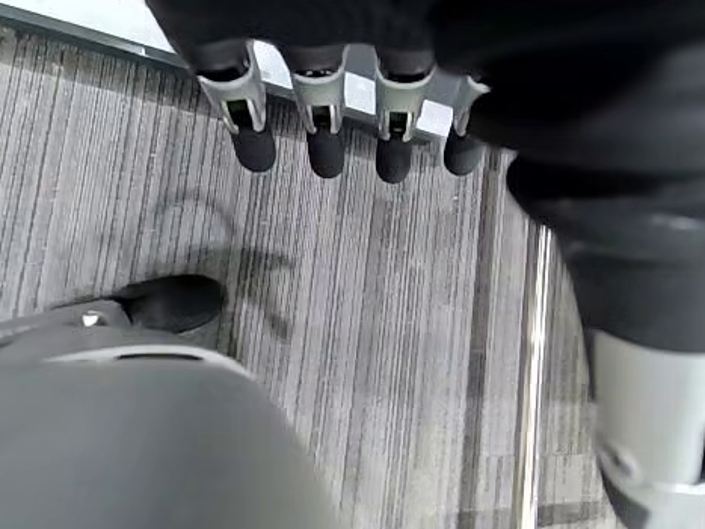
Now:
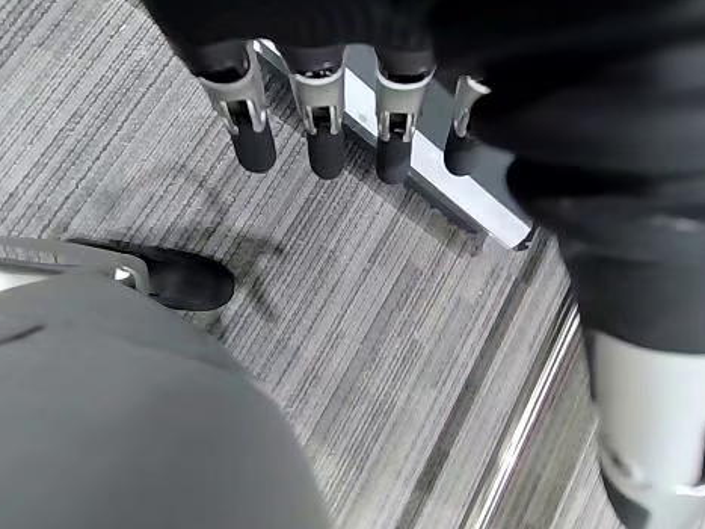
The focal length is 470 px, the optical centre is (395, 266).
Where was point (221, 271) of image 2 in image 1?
[200, 282]
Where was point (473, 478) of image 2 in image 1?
[516, 366]
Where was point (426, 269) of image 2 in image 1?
[394, 198]
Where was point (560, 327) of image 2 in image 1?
hidden
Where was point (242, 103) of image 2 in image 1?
on the gripper
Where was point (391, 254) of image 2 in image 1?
[354, 198]
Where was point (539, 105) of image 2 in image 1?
on the gripper
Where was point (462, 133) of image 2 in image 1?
on the gripper
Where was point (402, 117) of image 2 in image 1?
on the gripper
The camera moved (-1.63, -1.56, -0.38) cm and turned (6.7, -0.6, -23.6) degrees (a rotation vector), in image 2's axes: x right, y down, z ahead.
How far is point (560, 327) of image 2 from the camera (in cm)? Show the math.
Same point in image 1: hidden, so can't triangulate
Depth ≈ 65.6 cm
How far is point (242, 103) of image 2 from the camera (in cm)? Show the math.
Same point in image 1: it moves with the camera, so can't triangulate
Depth ≈ 14.2 cm
